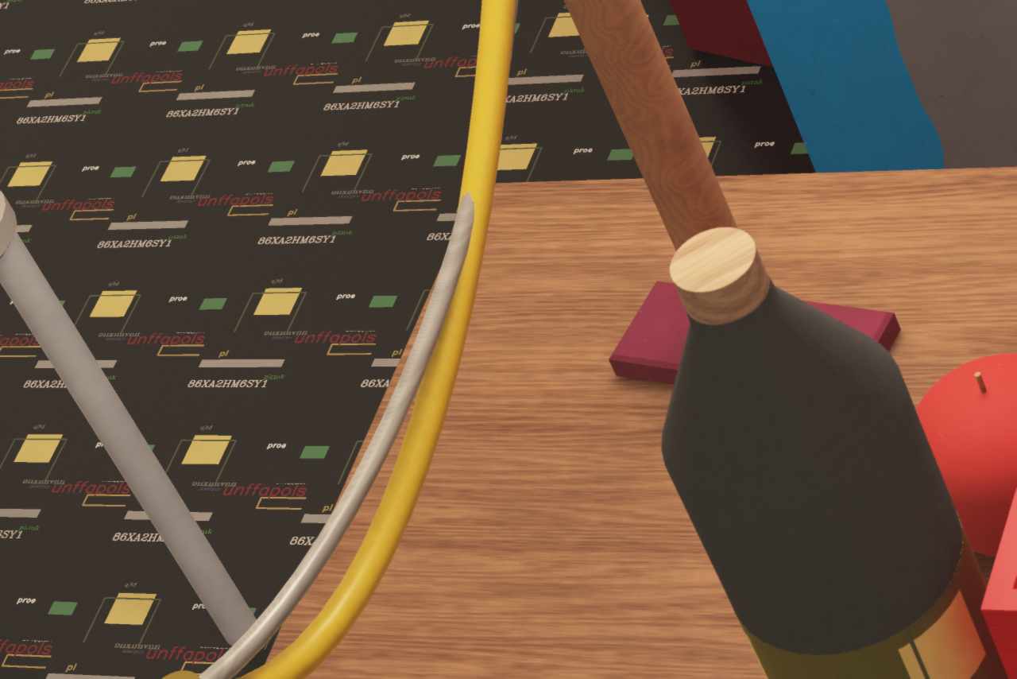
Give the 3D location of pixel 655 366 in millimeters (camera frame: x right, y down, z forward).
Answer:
(67, 12, 1590)

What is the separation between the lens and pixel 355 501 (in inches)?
53.01

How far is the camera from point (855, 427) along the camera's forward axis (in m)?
1.19

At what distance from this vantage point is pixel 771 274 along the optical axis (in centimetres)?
162.6

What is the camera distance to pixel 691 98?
2.96 meters

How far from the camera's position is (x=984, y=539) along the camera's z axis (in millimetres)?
1419

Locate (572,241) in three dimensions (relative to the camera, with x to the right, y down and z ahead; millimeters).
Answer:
(31, -47, 1692)

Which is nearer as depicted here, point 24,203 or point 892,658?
point 892,658

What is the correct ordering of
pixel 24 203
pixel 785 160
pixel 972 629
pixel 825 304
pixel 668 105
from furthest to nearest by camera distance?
pixel 24 203 → pixel 785 160 → pixel 825 304 → pixel 668 105 → pixel 972 629

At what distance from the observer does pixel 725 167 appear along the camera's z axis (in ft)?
9.45

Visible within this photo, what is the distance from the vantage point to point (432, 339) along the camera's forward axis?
1.38 meters

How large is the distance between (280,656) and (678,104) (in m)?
0.31

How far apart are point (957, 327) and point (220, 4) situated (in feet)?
5.99

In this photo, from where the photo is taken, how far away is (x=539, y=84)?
304.2 centimetres

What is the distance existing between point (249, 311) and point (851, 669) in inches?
69.18

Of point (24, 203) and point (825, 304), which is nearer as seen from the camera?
point (825, 304)

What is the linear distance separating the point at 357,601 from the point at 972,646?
241 millimetres
